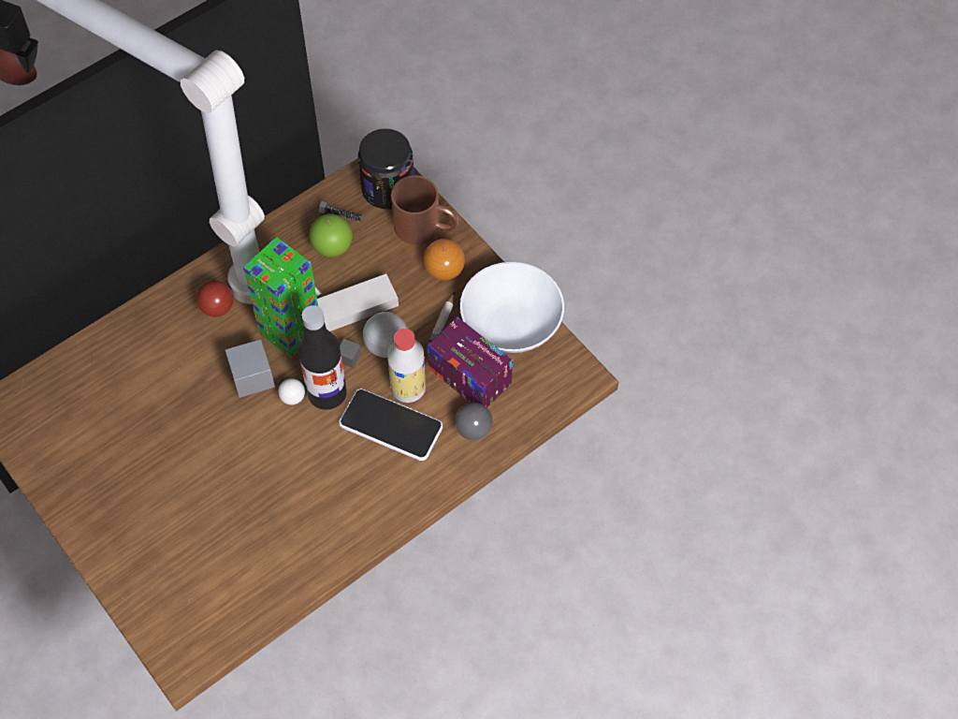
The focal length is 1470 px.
> how far is the box at [281, 294] from the jar at [384, 165] in real life
Round it.
0.3 m
> What is the Euclidean distance between point [464, 259] and the ball at [473, 421]? Round it.
0.3 m
> What's the depth of the box at [281, 294] in this frame? Round it.
2.1 m
> What's the depth of the jar at [384, 165] in this frame? Round it.
2.3 m
> How far does the camera sit from the ball at [473, 421]? Round it.
2.2 m
> Let me check the distance from point [363, 426] to point [442, 268]. Round it.
0.3 m
> Kindly provide the distance between point [334, 349] and point [201, 235]. Round it.
0.8 m
> does point [399, 462] sit further than 2.9 m away from the lens
Yes or no?
no
